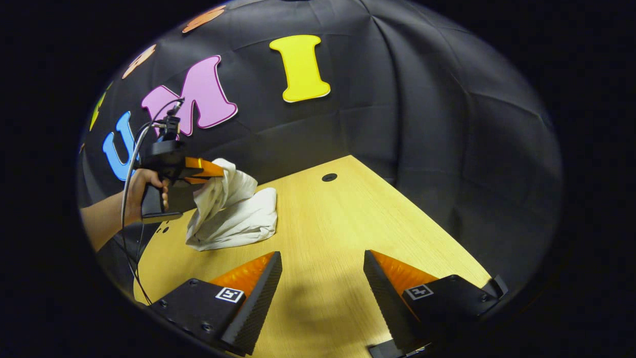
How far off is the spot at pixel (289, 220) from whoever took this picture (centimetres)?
41.8 cm, roughly.
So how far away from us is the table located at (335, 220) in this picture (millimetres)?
It's roughly 376 mm from the lens.
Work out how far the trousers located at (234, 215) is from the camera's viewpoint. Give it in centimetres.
39.8 cm or so.
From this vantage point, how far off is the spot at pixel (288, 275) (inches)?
Maybe 10.2 in.
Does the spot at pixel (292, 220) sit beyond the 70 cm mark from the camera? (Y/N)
N.
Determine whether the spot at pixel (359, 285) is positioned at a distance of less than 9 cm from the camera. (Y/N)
N.
